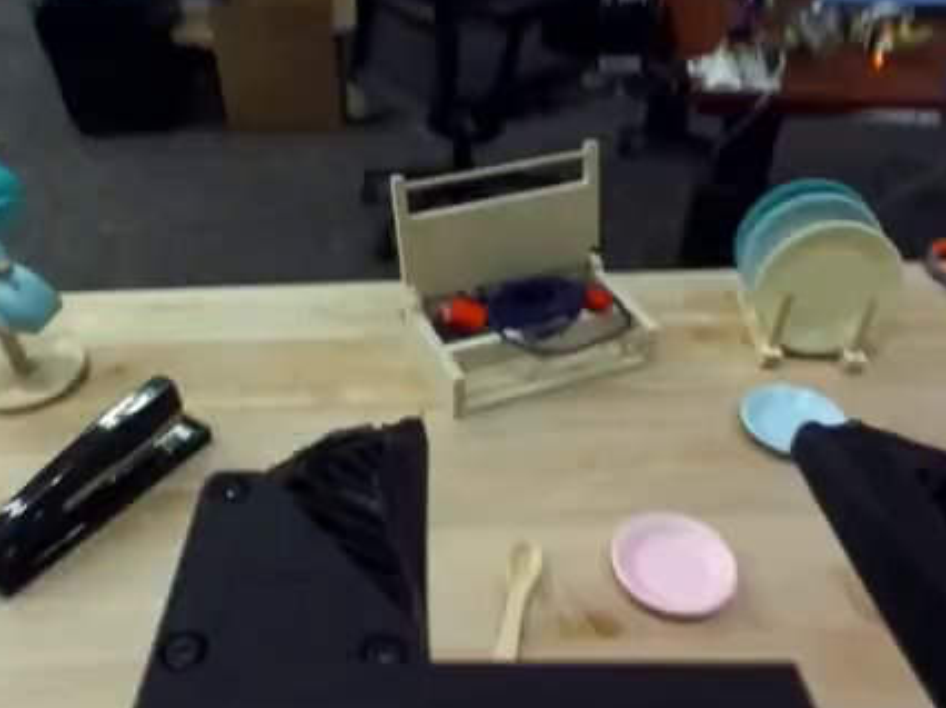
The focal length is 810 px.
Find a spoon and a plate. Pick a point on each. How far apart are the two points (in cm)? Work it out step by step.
Spoon: pixel (518, 598), depth ≈ 51.3 cm
Plate: pixel (671, 564), depth ≈ 52.7 cm
Offset across the image ≈ 10.3 cm
Depth offset = 52.7 - 51.3 = 1.4 cm
Distance = sqrt(offset across the image^2 + depth offset^2) = sqrt(10.3^2 + 1.4^2) = 10.4 cm
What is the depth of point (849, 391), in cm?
65.5
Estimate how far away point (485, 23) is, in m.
1.952
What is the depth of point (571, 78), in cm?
221.0
